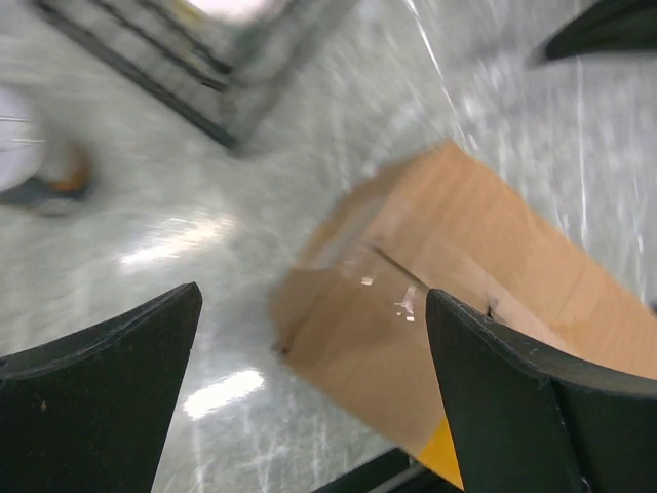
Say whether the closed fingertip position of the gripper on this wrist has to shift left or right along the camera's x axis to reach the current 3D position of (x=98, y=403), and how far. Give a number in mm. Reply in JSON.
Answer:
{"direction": "left", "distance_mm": 43}

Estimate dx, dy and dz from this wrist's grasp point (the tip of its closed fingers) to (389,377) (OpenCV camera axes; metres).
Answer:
(0.039, 0.050, 0.061)

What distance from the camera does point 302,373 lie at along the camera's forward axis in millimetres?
201

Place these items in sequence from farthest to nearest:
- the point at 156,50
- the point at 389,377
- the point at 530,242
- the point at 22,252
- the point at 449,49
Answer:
the point at 449,49
the point at 156,50
the point at 22,252
the point at 530,242
the point at 389,377

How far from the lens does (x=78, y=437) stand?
7.9 centimetres

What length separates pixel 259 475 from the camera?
370mm

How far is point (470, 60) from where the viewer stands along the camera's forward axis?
1.419ft

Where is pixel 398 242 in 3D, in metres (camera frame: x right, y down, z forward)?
(0.038, -0.003, 0.214)

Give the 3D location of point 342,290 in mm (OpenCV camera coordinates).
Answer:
(8, 21, 206)

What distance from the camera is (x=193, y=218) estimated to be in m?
0.36

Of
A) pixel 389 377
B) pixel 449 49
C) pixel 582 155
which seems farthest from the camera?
pixel 582 155

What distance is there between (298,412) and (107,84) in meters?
0.34

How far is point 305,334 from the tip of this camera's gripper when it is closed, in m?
0.06

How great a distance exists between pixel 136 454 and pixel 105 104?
340mm

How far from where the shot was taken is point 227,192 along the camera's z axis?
37.2 centimetres

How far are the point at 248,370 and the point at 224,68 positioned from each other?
11.10 inches

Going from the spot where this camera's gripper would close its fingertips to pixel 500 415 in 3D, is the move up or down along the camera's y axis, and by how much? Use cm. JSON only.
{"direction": "down", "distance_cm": 1.8}

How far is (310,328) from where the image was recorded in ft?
0.66

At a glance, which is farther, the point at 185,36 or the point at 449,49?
the point at 449,49

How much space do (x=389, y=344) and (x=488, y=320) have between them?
4.20 inches

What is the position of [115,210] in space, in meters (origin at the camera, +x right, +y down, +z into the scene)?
(-0.186, -0.034, 0.350)

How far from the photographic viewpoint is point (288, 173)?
1.264 ft

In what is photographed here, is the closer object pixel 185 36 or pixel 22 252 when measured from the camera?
pixel 22 252

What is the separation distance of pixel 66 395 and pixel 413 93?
0.41 m

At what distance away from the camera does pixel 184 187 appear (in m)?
0.36

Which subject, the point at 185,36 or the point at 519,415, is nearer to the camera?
the point at 519,415

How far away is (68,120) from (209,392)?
269 mm
